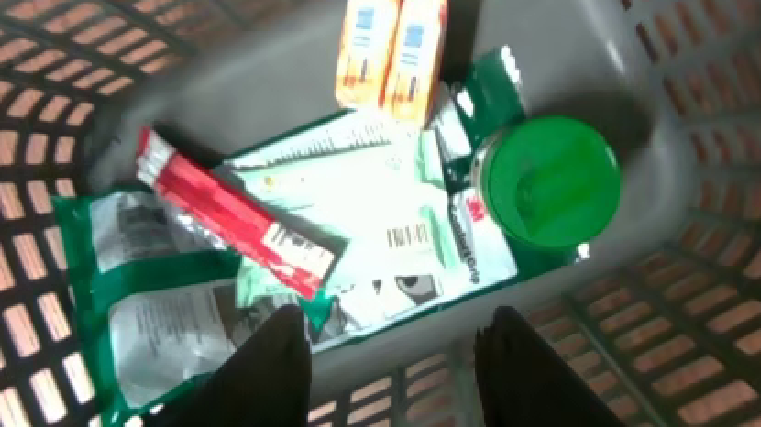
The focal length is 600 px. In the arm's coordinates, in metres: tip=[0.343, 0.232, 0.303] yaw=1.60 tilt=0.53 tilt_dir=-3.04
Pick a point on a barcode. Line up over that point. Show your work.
Barcode: at (411, 235)
Where the gripper would land: (404, 218)
Error right in the picture ≈ 0.005 m
Error up in the picture ≈ -0.009 m
Picture right, in the arm's axes = (cos(yaw), sin(yaw)) = (cos(1.60), sin(1.60)) = (-0.029, 1.000)
Picture up, in the arm's axes = (-sin(yaw), cos(yaw)) = (-1.000, -0.029)
Move = error right * picture right + error up * picture up = 0.005 * (-0.029, 1.000) + (-0.009) * (-1.000, -0.029) = (0.009, 0.005) m
New position = tip + move = (0.343, 0.232) + (0.009, 0.005) = (0.352, 0.237) m
Length of the move = sqrt(0.009^2 + 0.005^2) = 0.010 m
Already lined up (within 0.02 m)? 0.010 < 0.02, so yes
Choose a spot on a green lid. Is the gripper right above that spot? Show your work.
Green lid: at (551, 178)
Where the gripper would land: (404, 218)
Error right in the picture ≈ 0.072 m
Error up in the picture ≈ 0.025 m
Picture right, in the arm's axes = (cos(yaw), sin(yaw)) = (cos(1.60), sin(1.60)) = (-0.029, 1.000)
Picture up, in the arm's axes = (-sin(yaw), cos(yaw)) = (-1.000, -0.029)
Move = error right * picture right + error up * picture up = 0.072 * (-0.029, 1.000) + 0.025 * (-1.000, -0.029) = (-0.027, 0.071) m
New position = tip + move = (0.343, 0.232) + (-0.027, 0.071) = (0.316, 0.303) m
Length of the move = sqrt((-0.027)^2 + 0.071^2) = 0.076 m
Lined up (within 0.02 m)? 0.076 >= 0.02, so no
